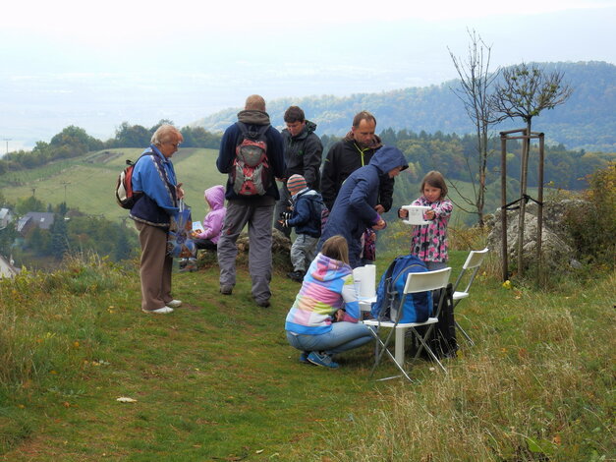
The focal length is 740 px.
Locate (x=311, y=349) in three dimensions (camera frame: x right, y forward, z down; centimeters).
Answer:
(4, 700, 111)

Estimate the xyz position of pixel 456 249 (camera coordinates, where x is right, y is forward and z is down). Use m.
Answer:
(2.98, 14.96, 0.37)

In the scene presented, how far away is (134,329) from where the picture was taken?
7.33 m

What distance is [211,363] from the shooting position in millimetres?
6949

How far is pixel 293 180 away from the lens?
9789mm

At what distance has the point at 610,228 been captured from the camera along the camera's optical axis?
36.3 feet

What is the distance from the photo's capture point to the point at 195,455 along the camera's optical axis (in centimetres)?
477

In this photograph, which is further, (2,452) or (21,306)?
(21,306)

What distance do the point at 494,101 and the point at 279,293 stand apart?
4.14m

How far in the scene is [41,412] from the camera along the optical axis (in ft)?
16.7

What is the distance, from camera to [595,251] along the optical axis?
1107 centimetres

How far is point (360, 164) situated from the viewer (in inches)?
341

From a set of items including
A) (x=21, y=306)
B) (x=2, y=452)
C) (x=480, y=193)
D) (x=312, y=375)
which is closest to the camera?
(x=2, y=452)

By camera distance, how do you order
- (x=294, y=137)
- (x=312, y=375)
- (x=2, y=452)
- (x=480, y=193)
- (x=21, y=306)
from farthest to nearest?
(x=480, y=193) → (x=294, y=137) → (x=21, y=306) → (x=312, y=375) → (x=2, y=452)

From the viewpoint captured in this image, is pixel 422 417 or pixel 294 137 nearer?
pixel 422 417

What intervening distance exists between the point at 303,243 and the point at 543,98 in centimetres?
385

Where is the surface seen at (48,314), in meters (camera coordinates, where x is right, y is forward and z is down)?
(-2.57, 7.37, 0.82)

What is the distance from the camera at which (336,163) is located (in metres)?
8.80

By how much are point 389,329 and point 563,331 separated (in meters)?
2.11

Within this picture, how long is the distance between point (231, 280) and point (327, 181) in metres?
1.80

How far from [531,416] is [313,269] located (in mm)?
2880

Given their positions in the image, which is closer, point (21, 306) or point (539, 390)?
point (539, 390)

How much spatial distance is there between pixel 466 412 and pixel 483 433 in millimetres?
453
